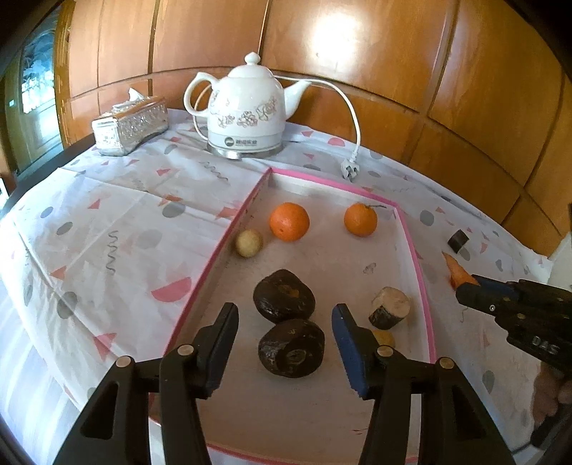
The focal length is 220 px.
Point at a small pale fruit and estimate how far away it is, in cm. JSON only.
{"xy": [249, 241], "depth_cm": 19.2}
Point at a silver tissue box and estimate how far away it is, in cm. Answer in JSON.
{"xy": [132, 123], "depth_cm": 32.4}
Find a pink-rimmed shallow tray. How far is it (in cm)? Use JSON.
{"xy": [263, 417], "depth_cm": 11.4}
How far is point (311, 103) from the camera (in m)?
0.41
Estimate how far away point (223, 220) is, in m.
0.24
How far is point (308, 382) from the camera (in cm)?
13.5
